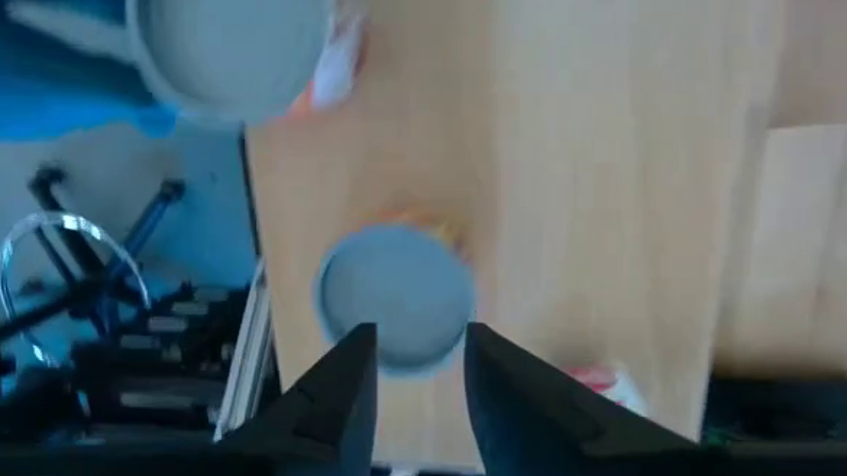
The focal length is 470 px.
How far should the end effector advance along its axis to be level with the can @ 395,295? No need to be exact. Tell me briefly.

8 cm ahead.

